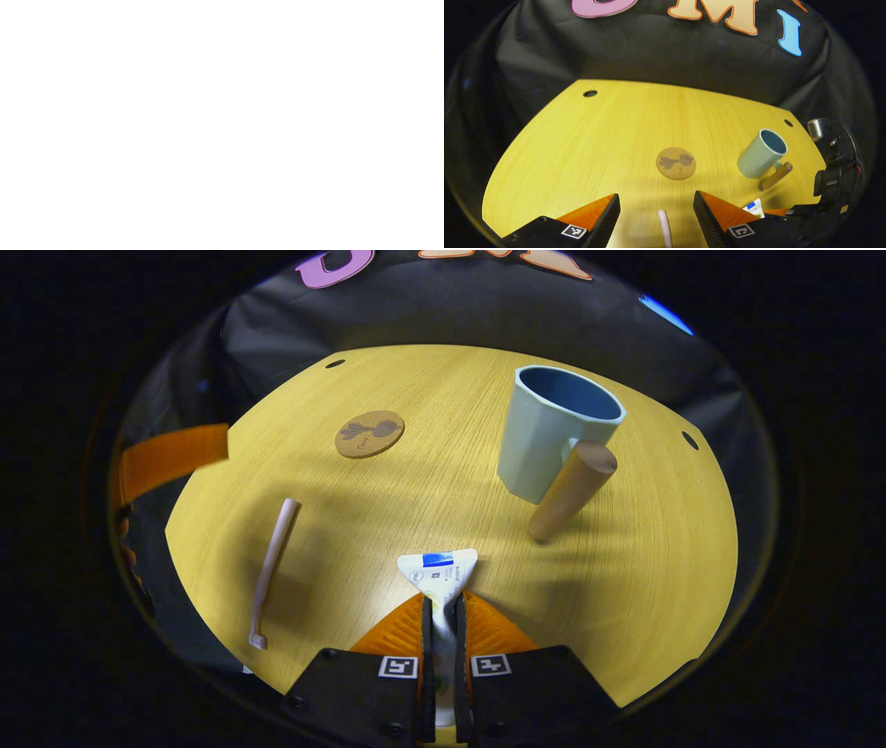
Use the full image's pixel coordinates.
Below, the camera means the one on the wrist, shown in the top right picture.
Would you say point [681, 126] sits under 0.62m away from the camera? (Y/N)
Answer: Y
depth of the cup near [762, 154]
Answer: about 0.235m
